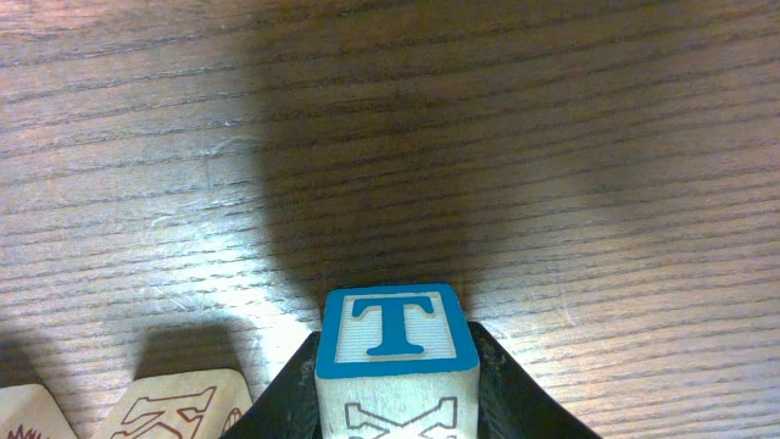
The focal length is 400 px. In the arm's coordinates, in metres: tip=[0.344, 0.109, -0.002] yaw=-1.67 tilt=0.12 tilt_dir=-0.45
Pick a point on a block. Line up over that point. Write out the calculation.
Block: pixel (396, 377)
Going straight down, the gripper lands at: (384, 341)
Gap right in the image ≈ 0.001 m
Gap up in the image ≈ 0.015 m (as if seen from straight overhead; perspective puts the point's pixel below the landing spot)
Image right, in the arm's axes = (cos(yaw), sin(yaw)) = (cos(-1.67), sin(-1.67)) = (-0.099, -0.995)
Image up, in the arm's axes = (-sin(yaw), cos(yaw)) = (0.995, -0.099)
Move = gap right · image right + gap up · image up = 0.001 · (-0.099, -0.995) + 0.015 · (0.995, -0.099) = (0.015, -0.002) m
New position = tip + move = (0.344, 0.109) + (0.015, -0.002) = (0.359, 0.107) m
Length of the move = √(0.015² + (-0.002)²) = 0.015 m
Lined up before moving (within 0.02 m)? 0.015 < 0.02, so yes
